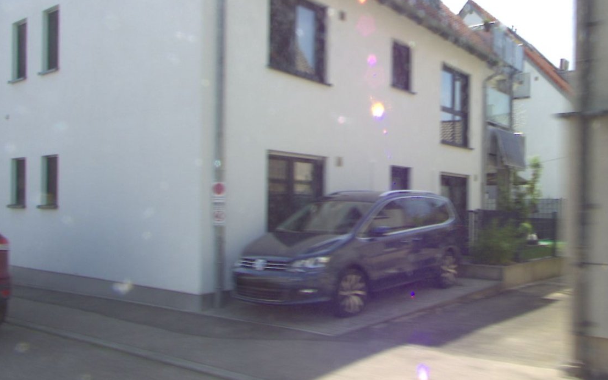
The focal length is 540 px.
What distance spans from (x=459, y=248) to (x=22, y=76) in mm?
9916

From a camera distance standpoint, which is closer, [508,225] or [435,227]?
[435,227]

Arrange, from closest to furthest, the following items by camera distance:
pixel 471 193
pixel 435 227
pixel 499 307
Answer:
pixel 499 307
pixel 435 227
pixel 471 193

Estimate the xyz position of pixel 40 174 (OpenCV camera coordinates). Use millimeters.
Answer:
(-5156, -289, 11825)

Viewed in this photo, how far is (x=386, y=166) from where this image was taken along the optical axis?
11747 mm

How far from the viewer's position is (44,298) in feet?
33.5

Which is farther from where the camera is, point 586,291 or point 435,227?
point 435,227

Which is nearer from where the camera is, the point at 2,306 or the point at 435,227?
the point at 2,306

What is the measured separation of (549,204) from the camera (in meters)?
21.3

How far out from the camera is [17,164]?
501 inches

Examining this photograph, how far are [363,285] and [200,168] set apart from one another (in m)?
2.94

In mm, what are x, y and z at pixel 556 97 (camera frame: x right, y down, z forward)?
(11956, -4265, 24186)

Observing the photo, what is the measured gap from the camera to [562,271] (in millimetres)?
12774

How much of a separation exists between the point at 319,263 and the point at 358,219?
96.1 inches

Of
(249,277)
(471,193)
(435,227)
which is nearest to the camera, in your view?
(249,277)

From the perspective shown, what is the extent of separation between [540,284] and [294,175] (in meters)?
6.08

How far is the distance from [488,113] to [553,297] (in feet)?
23.8

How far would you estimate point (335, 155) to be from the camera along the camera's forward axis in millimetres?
10478

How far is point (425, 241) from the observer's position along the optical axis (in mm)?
8833

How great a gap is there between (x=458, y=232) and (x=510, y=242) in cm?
162

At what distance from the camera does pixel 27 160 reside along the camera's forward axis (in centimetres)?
1269

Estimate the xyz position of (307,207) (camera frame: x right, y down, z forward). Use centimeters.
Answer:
(9, 28, 903)

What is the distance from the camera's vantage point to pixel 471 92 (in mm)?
14909
